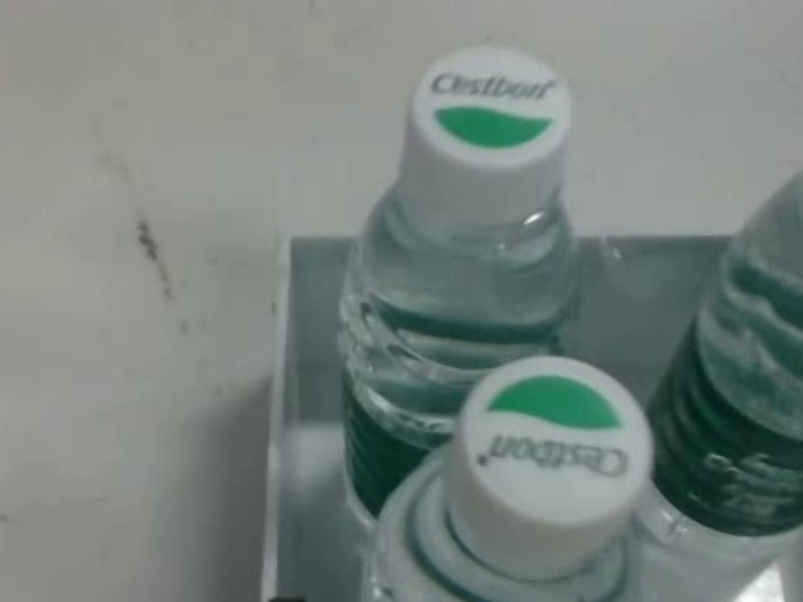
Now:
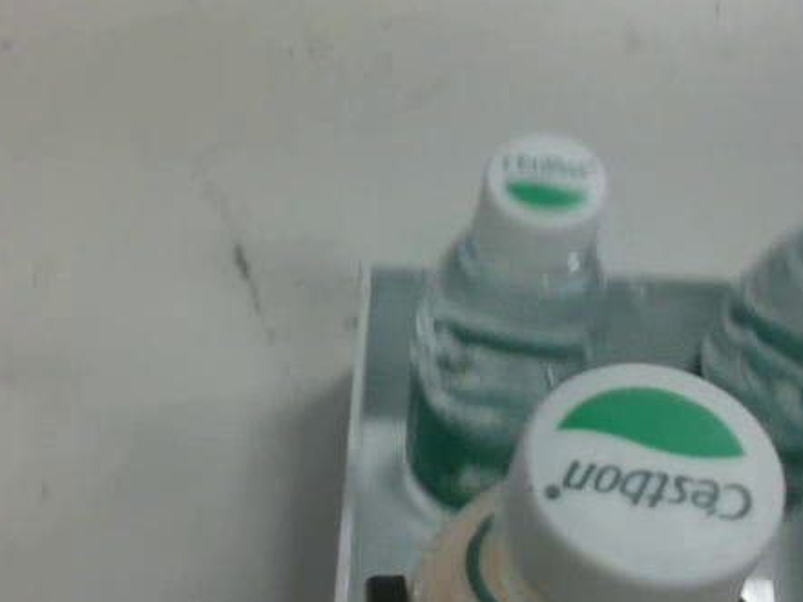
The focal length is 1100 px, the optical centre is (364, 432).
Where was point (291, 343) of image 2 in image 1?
[208, 336]
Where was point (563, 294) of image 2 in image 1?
[517, 258]
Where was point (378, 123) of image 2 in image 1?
[303, 75]
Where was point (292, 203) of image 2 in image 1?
[206, 171]
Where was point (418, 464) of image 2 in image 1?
[359, 478]
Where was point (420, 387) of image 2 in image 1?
[351, 386]
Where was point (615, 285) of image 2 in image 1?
[587, 245]
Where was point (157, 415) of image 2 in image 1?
[51, 427]
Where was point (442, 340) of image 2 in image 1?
[372, 325]
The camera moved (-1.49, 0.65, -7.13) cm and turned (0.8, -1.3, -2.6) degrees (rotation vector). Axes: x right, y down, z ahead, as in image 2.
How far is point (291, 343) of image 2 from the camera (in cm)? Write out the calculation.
In image 1: (208, 336)
Lens distortion: small
With the camera's turn undone = (208, 336) rotated by (-0.8, 1.3, 2.6) degrees = (238, 345)
Disparity in x = 238 - 291 = -53 px
Pixels from centre = 238 - 364 = -126 px
Depth = (focal length * move right - pixels from centre * move ahead) / disparity = (1100 * (-1.49) - (-126) * (-7.13)) / (-53) = (-1639 - 898.38) / (-53) = -2537.38 / (-53) = 47.9 cm
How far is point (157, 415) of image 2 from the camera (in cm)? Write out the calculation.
In image 1: (51, 427)
Lens distortion: small
With the camera's turn undone = (51, 427) rotated by (-0.8, 1.3, 2.6) degrees = (78, 429)
Disparity in x = 78 - 157 = -79 px
Pixels from centre = 78 - 364 = -286 px
Depth = (focal length * move right - pixels from centre * move ahead) / disparity = (1100 * (-1.49) - (-286) * (-7.13)) / (-79) = (-1639 - 2039.18) / (-79) = -3678.18 / (-79) = 46.6 cm
